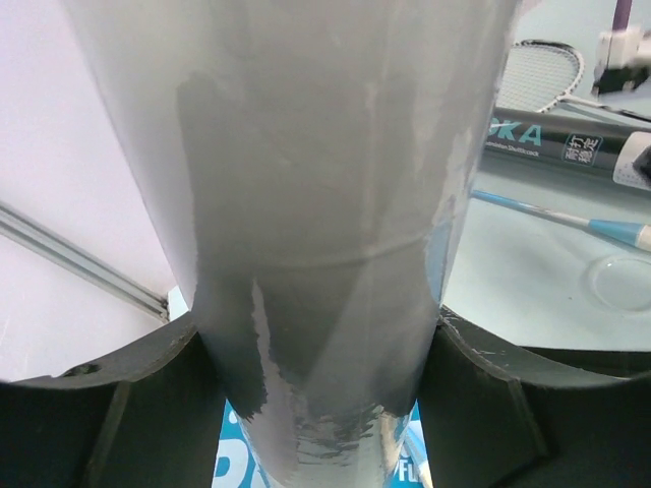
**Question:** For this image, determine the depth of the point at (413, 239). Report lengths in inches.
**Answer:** 2.7 inches.

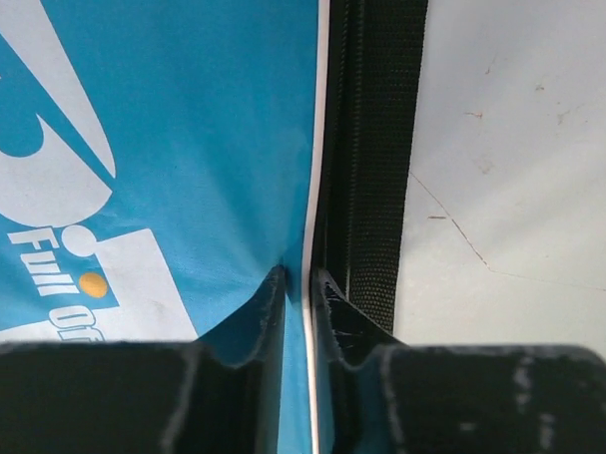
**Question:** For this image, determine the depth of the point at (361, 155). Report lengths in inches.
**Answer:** 5.2 inches.

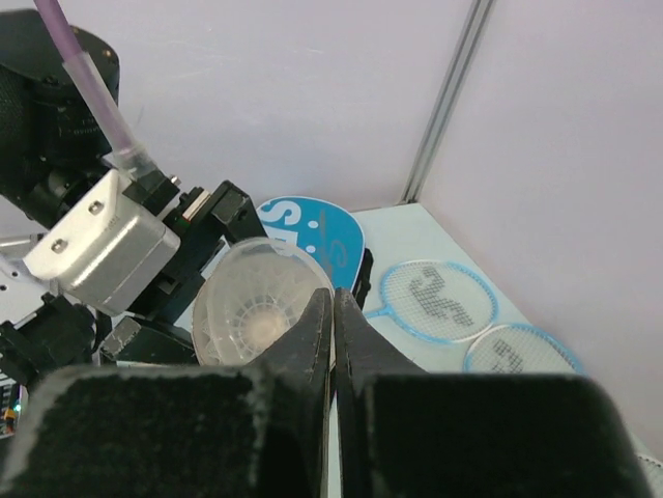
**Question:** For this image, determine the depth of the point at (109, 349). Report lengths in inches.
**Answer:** 7.8 inches.

